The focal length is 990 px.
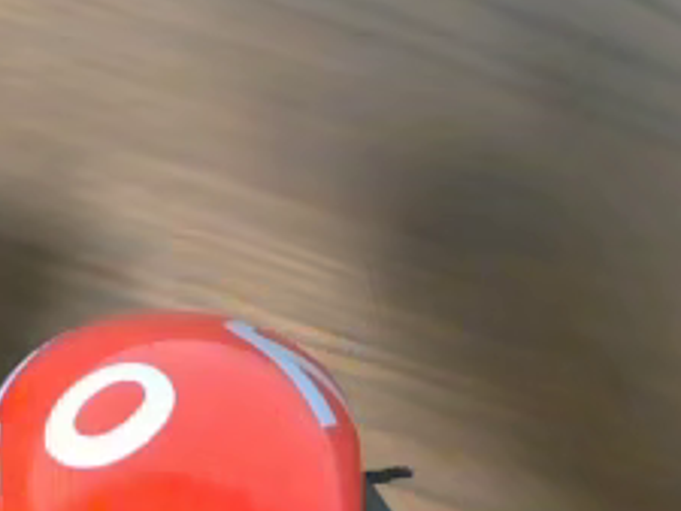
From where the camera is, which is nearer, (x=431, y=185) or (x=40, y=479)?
(x=40, y=479)

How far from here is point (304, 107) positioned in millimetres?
343

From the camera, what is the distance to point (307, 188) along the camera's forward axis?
335 mm

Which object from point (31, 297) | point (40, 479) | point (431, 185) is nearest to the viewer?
point (40, 479)

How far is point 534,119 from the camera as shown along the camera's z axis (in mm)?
360

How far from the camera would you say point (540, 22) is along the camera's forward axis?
1.218 ft

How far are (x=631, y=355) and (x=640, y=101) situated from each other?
9.2cm

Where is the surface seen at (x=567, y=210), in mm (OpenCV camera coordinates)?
(75, -16, 354)

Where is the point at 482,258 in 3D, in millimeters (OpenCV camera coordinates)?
(45, 0, 342)

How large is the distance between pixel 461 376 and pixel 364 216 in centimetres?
6.0

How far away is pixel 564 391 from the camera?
33.6 centimetres

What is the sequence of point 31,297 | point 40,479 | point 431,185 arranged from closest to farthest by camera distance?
1. point 40,479
2. point 31,297
3. point 431,185

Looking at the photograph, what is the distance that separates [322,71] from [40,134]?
101 millimetres

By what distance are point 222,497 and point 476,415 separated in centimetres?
26.6

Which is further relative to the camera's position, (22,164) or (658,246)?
(658,246)

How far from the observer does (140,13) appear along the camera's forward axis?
0.34m

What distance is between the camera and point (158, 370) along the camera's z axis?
7.6cm

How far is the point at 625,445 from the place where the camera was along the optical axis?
1.102 ft

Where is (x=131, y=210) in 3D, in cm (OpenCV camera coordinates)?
(-7.0, -1.5, 32.0)

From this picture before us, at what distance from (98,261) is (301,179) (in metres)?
0.07

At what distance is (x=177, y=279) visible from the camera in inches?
12.50

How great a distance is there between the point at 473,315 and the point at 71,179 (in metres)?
0.14
